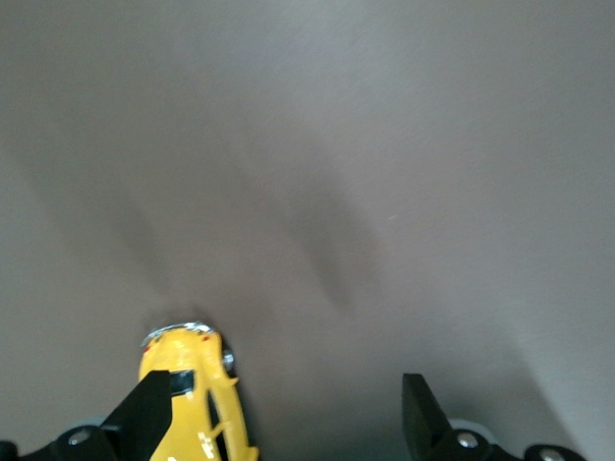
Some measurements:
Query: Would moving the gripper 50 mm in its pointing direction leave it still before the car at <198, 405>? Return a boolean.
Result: false
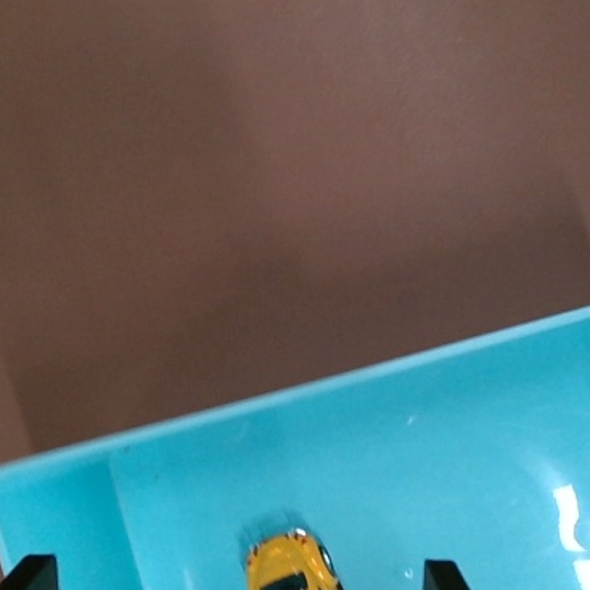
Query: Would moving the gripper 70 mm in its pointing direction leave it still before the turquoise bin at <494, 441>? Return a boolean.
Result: true
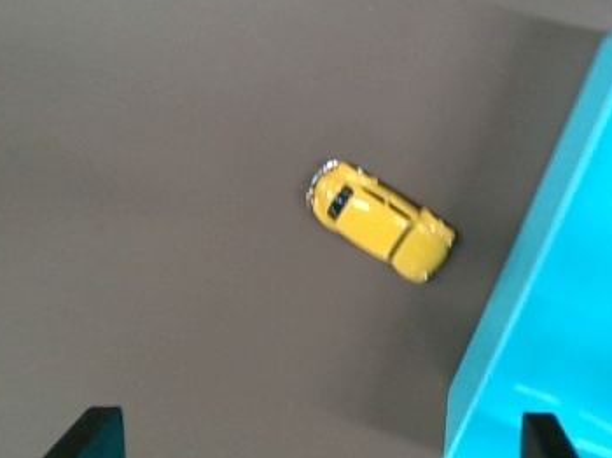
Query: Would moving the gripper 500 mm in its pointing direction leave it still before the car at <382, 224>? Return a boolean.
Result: false
